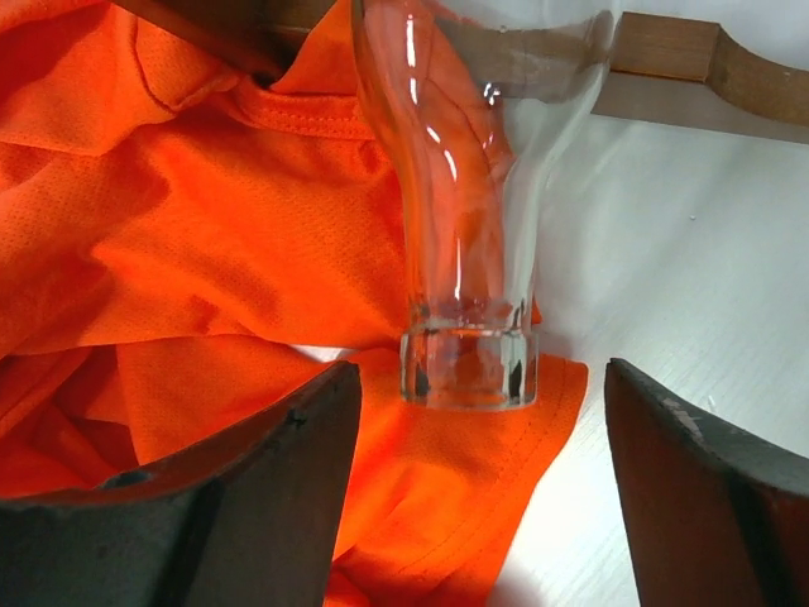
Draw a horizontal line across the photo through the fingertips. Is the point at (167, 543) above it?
No
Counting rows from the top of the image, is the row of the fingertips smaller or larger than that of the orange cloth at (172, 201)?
Larger
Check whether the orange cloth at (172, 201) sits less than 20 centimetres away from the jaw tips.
Yes
